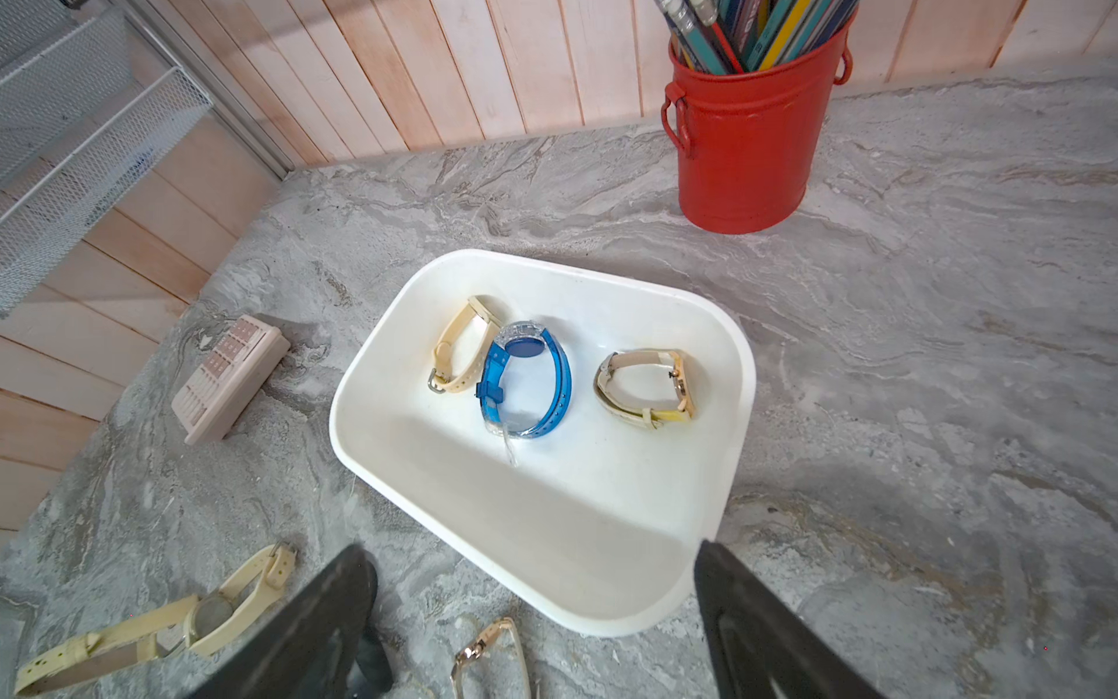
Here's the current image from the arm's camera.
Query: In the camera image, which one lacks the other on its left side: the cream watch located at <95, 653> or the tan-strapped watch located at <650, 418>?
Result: the cream watch
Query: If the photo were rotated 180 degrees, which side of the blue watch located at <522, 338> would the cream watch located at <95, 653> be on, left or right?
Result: right
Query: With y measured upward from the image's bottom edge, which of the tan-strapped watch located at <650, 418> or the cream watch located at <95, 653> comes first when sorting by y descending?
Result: the tan-strapped watch
